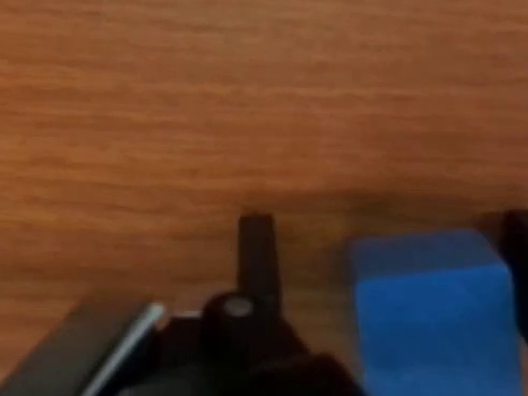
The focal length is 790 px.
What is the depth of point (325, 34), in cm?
17.5
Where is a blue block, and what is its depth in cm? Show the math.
Position in the image: (430, 279)
Edge pixels: (360, 333), (514, 319)
Size in pixels = sqrt((514 - 360)^2 + (333 - 319)^2) = 155 px
Real size ≈ 3.0 cm
Distance = focal length * real size / size in pixels = 790 * 3.0 / 155 = 15.3 cm
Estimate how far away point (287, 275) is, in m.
0.18
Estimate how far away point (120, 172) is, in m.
0.18
